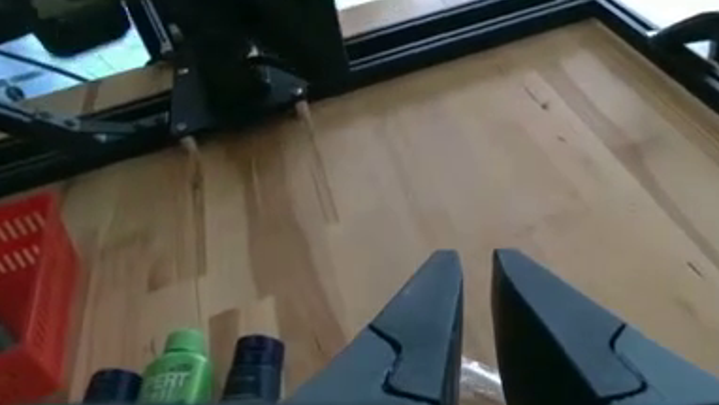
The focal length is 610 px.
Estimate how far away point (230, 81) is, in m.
0.554
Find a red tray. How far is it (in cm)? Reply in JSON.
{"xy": [2, 251], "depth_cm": 44.8}
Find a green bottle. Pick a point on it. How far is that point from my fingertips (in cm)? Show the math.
Where the fingertips would meet: at (486, 268), depth ≈ 10.9 cm
Green bottle: at (177, 379), depth ≈ 34.2 cm
Ahead = object depth − fingertip depth = 34.2 − 10.9 = 23.3 cm
Right of the fingertips ≈ -15.1 cm
Down from the fingertips ≈ 10.2 cm
Distance = √(ahead² + right² + down²) = √(23.3² + (-15.1)² + 10.2²) = 29.6 cm
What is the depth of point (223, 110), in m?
0.559
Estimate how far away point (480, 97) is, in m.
0.549
